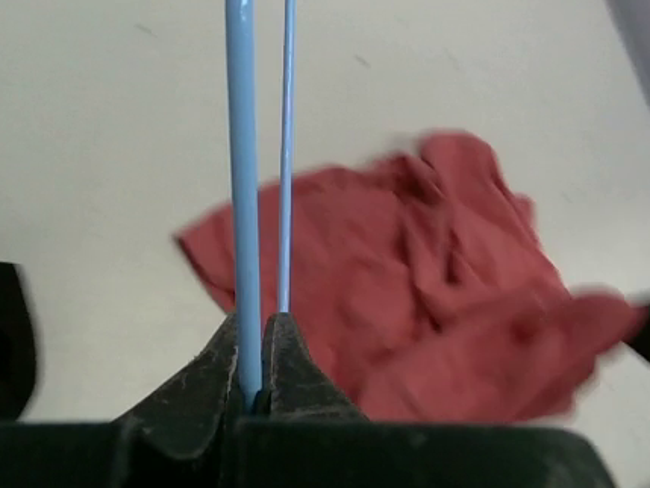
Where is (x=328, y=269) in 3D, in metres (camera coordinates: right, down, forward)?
(0.002, 0.020, 0.461)

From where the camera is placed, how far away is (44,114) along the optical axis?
17.29 inches

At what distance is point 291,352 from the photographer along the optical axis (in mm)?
112

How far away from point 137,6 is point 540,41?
458 mm

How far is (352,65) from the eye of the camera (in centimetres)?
57.8

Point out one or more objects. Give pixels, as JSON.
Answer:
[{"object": "light-blue hanger", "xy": [243, 115]}]

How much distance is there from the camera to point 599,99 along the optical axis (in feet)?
2.378

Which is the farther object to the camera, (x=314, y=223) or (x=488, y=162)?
(x=488, y=162)

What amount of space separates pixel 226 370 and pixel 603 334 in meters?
0.357

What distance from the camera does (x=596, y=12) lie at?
0.764 metres

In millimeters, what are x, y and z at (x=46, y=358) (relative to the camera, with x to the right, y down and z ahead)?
(-194, 80, 399)

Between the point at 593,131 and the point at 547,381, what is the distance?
1.276ft

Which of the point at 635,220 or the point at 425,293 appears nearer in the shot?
the point at 425,293

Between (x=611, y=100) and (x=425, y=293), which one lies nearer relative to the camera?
(x=425, y=293)

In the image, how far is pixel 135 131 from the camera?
0.468 meters

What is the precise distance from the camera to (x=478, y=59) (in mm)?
653

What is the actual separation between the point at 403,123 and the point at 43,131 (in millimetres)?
328

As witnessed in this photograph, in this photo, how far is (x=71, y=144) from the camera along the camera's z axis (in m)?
0.443
